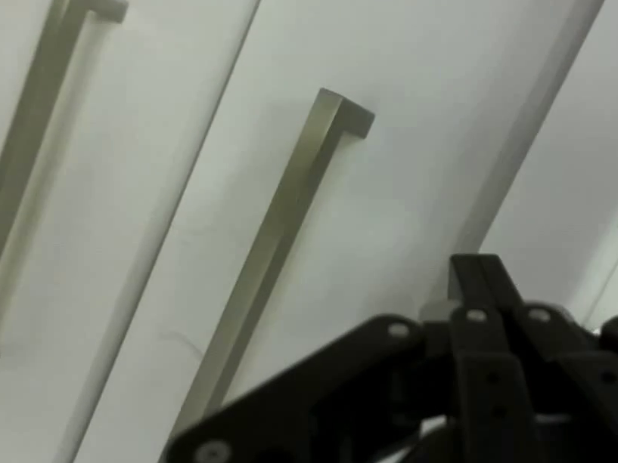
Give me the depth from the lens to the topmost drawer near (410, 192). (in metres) 0.241 metres
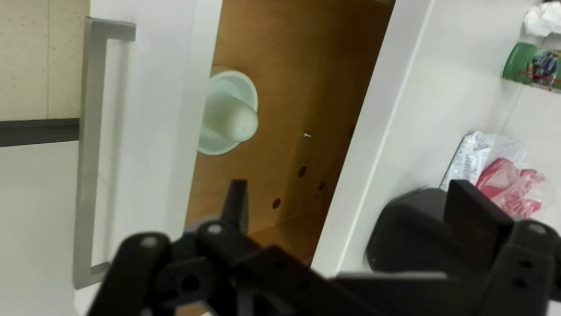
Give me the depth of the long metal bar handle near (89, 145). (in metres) 0.283 metres
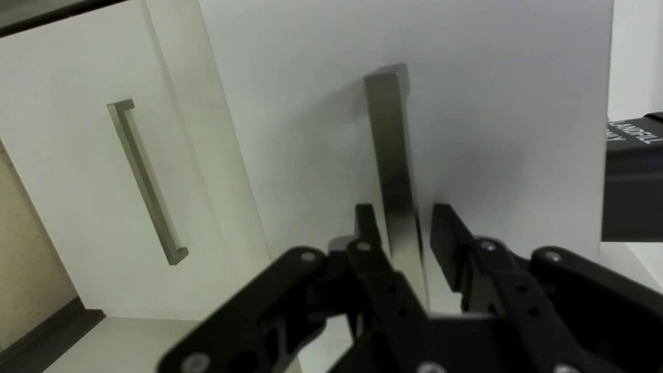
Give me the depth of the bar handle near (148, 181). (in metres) 0.528 metres
